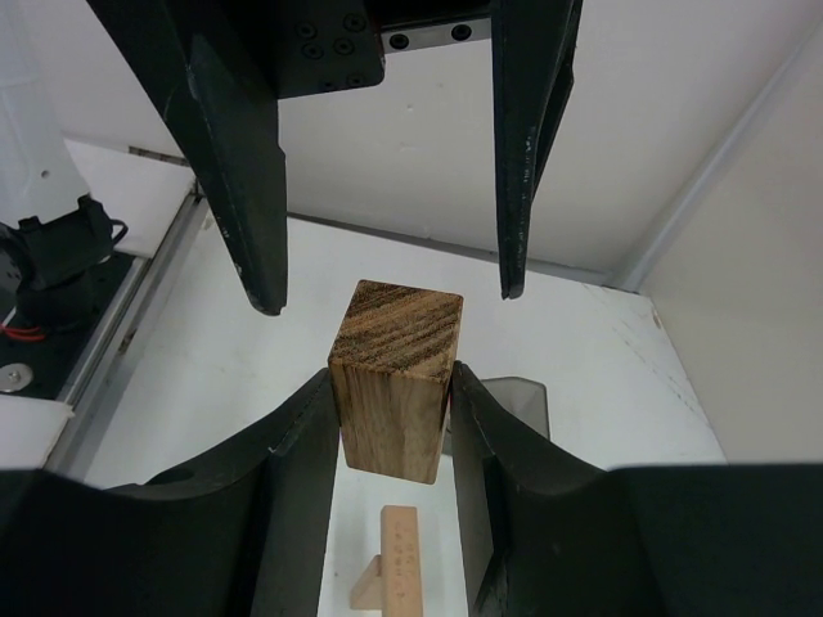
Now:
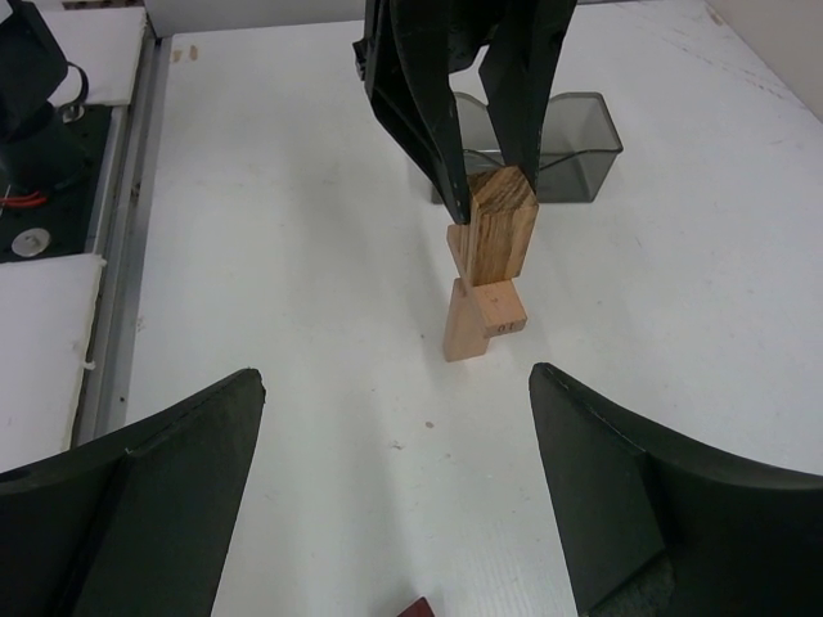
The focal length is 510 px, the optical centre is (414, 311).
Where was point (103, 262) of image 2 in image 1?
[71, 414]
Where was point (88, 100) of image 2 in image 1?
[117, 247]
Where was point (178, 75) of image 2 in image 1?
[203, 241]
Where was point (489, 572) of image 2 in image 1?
out of view
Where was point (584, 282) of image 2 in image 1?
hidden
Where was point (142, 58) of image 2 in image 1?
[178, 213]
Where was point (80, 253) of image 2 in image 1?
[53, 400]
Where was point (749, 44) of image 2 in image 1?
[677, 353]
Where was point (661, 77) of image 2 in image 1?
[603, 364]
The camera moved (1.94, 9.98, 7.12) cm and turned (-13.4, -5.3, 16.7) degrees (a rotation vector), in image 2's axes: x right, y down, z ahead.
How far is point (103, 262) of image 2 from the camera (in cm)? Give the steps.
Same point in image 1: (71, 414)
Lens distortion: small
With the camera's turn undone = (71, 414) rotated by (13.4, 5.3, -16.7) degrees = (169, 372)
Parallax in y = 372 - 262 = 110 px
Pixels from centre = 372 - 311 = 61 px
Depth = (focal length · move down - pixels from centre · move ahead) / parallax = (510 · 9.98 - 61 · 7.12) / 110 = (5089.8 - 434.32) / 110 = 4655.48 / 110 = 42.3 cm
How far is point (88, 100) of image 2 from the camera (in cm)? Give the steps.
Same point in image 1: (117, 247)
Lens distortion: small
With the camera's turn undone = (117, 247) rotated by (13.4, 5.3, -16.7) degrees = (144, 211)
Parallax in y = 211 - 100 = 111 px
Pixels from centre = 211 - 311 = -100 px
Depth = (focal length · move down - pixels from centre · move ahead) / parallax = (510 · 9.98 - (-100) · 7.12) / 111 = (5089.8 - (-712)) / 111 = 5801.8 / 111 = 52.3 cm
